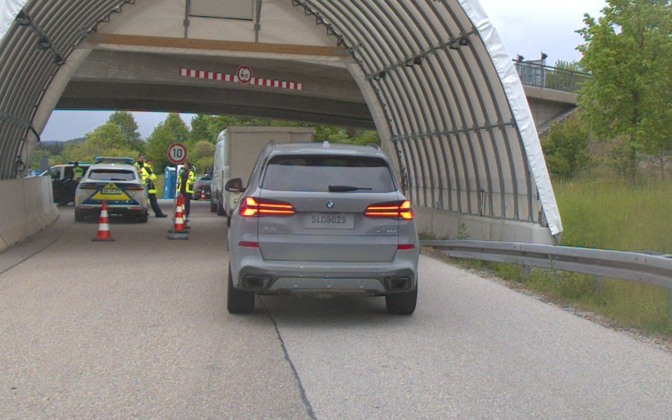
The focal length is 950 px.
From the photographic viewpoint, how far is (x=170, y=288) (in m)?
11.9

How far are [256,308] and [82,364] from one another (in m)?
2.55

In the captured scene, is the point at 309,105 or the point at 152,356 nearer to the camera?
the point at 152,356

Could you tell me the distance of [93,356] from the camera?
7658mm

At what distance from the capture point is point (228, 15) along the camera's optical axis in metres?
25.7

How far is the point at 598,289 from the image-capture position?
11875mm

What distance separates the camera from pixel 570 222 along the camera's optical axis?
17620 millimetres

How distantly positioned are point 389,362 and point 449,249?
1063 cm

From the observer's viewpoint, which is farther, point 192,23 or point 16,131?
point 192,23

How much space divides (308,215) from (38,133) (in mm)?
17647

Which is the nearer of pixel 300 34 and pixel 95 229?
pixel 95 229

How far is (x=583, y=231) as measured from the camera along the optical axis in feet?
53.3

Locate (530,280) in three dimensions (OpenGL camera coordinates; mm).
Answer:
(2699, -935, -13161)

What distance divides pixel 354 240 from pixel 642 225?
312 inches

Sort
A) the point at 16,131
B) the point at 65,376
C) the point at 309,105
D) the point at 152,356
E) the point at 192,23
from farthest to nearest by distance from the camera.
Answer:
the point at 309,105 → the point at 192,23 → the point at 16,131 → the point at 152,356 → the point at 65,376

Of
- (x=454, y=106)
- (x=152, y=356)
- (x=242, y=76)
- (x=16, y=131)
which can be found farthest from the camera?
(x=242, y=76)

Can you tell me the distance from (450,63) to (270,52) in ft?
23.9

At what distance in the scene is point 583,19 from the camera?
2717 cm

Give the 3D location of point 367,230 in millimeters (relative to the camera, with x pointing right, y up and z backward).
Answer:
(305, -189, -9179)

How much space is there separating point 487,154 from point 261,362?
1147cm

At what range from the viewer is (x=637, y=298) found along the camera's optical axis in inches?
449

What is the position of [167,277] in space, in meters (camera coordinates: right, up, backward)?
(-2.28, -0.87, -13.03)

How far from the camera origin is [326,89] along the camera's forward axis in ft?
137
